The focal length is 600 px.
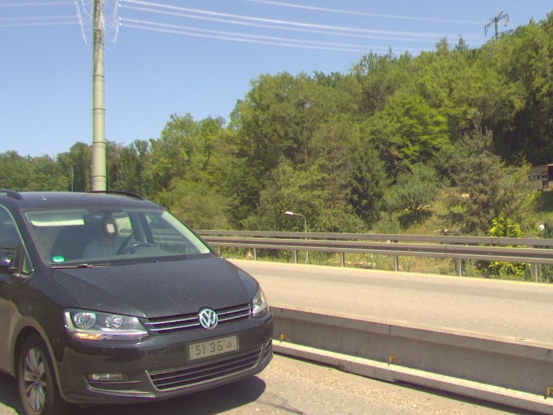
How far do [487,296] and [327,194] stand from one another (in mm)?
58218

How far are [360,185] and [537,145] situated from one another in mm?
24625

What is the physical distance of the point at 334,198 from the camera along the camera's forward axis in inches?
2719

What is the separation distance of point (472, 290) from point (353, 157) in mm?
62359

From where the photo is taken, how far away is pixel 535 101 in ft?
223

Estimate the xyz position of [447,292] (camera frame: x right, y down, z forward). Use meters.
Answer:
(3.17, 1.54, 10.77)

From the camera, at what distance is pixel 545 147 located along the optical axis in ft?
245

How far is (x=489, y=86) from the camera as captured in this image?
71.9m

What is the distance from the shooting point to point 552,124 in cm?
6823

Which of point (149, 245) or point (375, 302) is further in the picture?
point (375, 302)

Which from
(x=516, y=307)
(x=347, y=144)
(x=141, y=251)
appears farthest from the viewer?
(x=347, y=144)

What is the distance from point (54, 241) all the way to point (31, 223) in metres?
1.76

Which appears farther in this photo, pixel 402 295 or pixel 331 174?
pixel 331 174

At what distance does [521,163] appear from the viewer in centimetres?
7167

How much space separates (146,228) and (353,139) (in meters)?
69.1

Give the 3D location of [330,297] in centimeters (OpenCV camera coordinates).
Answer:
(99, 155, 1065)

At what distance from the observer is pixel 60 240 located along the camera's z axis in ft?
23.4

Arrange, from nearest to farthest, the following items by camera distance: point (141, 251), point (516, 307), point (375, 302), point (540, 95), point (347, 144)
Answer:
point (141, 251) < point (516, 307) < point (375, 302) < point (540, 95) < point (347, 144)

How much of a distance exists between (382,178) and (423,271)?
59236 millimetres

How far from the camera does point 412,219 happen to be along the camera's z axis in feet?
234

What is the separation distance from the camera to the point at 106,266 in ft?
18.5

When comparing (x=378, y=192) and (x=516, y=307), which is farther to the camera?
(x=378, y=192)

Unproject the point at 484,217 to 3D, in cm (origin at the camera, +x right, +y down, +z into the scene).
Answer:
(1328, 61, 3684)
